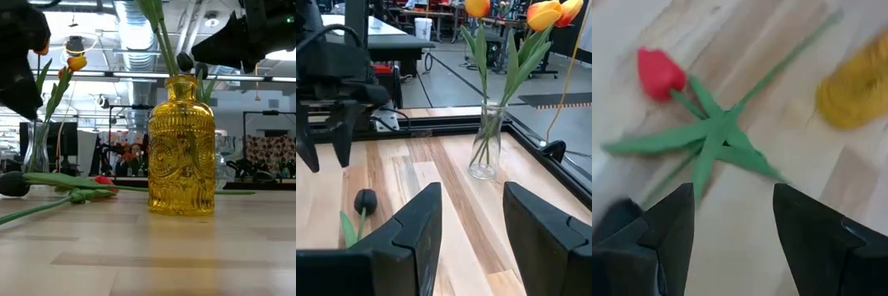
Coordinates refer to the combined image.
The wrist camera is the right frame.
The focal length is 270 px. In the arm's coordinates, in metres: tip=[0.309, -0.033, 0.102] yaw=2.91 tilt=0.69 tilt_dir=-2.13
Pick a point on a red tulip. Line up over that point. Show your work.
Red tulip: pixel (659, 72)
Where the gripper would land: (687, 214)
Gap right in the picture ≈ -0.031 m
Gap up in the picture ≈ 0.104 m
Picture right, in the arm's axes = (cos(yaw), sin(yaw)) = (cos(2.91), sin(2.91)) = (-0.973, 0.230)
Picture up, in the arm's axes = (-sin(yaw), cos(yaw)) = (-0.230, -0.973)
Move = gap right * picture right + gap up * picture up = -0.031 * (-0.973, 0.230) + 0.104 * (-0.230, -0.973) = (0.006, -0.108) m
Goal = tip + move = (0.309, -0.033) + (0.006, -0.108) = (0.315, -0.141) m
Length of the move = sqrt(0.006^2 + (-0.108)^2) = 0.108 m
Lined up to begin with (within 0.02 m)? 0.108 >= 0.02, so no
